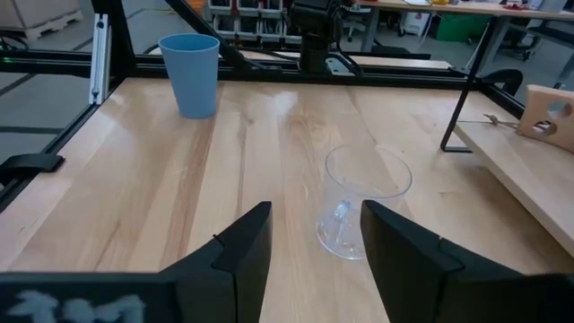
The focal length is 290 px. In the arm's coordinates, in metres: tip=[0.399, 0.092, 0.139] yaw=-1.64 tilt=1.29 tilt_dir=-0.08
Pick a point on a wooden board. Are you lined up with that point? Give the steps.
Wooden board: pixel (552, 114)
Spot straight below the gripper: below the image
Gap right in the image ≈ 0.318 m
Gap up in the image ≈ 0.245 m
Image right, in the arm's axes = (cos(yaw), sin(yaw)) = (cos(-1.64), sin(-1.64)) = (-0.069, -0.998)
Image up, in the arm's axes = (-sin(yaw), cos(yaw)) = (0.998, -0.069)
Move = gap right * image right + gap up * image up = 0.318 * (-0.069, -0.998) + 0.245 * (0.998, -0.069) = (0.223, -0.334) m
New position = tip + move = (0.399, 0.092) + (0.223, -0.334) = (0.622, -0.242) m
Length of the move = sqrt(0.223^2 + (-0.334)^2) = 0.402 m
Lined up (within 0.02 m)? 0.402 >= 0.02, so no
